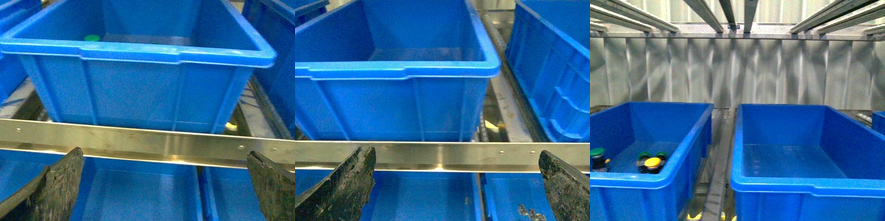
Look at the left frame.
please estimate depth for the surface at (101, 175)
0.854 meters
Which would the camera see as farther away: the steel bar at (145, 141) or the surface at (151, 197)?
the surface at (151, 197)
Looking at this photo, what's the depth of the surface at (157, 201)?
0.795 meters
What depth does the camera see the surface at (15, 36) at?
0.268 meters
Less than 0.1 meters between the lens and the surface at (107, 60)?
no
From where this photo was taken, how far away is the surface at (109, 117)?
0.331 meters
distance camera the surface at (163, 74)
0.262 meters
